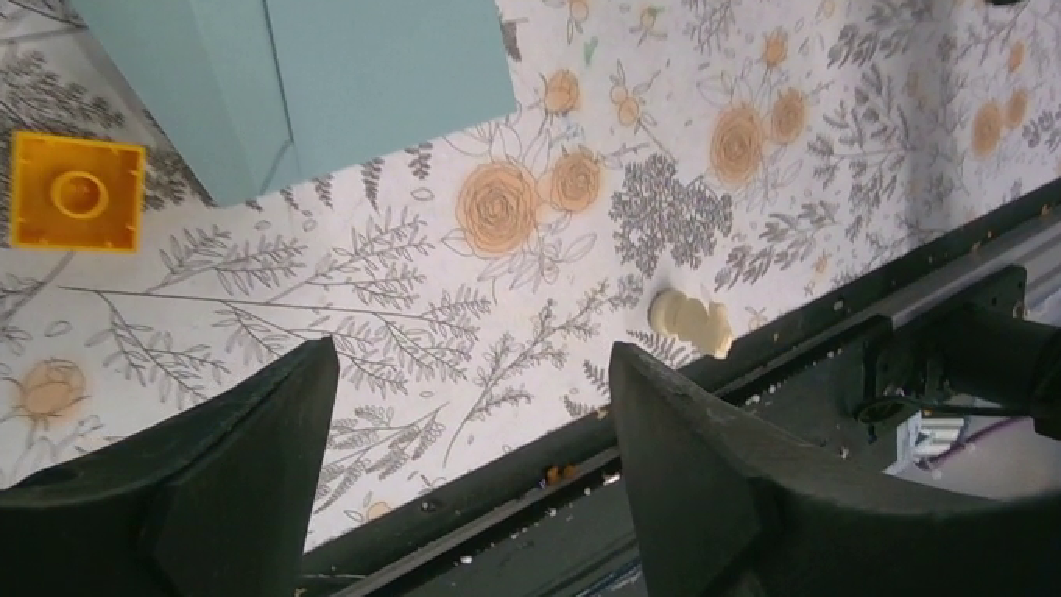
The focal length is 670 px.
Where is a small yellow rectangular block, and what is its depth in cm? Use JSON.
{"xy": [80, 176], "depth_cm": 18.9}
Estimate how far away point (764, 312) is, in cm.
38.6
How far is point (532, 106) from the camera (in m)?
0.28
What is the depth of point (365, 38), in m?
0.24
